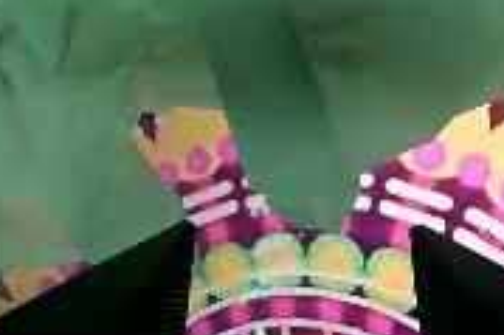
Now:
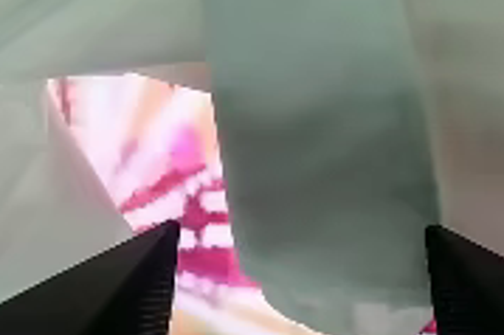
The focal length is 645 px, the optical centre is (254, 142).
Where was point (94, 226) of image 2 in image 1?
[143, 197]
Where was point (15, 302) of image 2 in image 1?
on the gripper
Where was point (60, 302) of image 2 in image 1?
on the gripper
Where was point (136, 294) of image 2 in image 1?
on the gripper
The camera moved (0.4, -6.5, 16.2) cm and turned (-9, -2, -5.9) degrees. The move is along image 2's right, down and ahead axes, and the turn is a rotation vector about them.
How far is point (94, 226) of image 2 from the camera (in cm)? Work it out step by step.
Same point in image 1: (143, 197)
Lens distortion: small
With the camera's turn undone = (143, 197) rotated by (9, 2, 5.9) degrees = (166, 85)
Shift in y = 85 - 226 = -141 px
Pixels from centre = 85 - 142 = -57 px
Depth = (focal length * move down - pixels from centre * move ahead) / shift = (645 * (-6.5) - (-57) * 16.2) / (-141) = (-4192.5 - (-923.4)) / (-141) = -3269.1 / (-141) = 23.2 cm
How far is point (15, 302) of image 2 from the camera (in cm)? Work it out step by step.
Same point in image 1: it moves with the camera, so can't triangulate
Depth ~ 11.4 cm
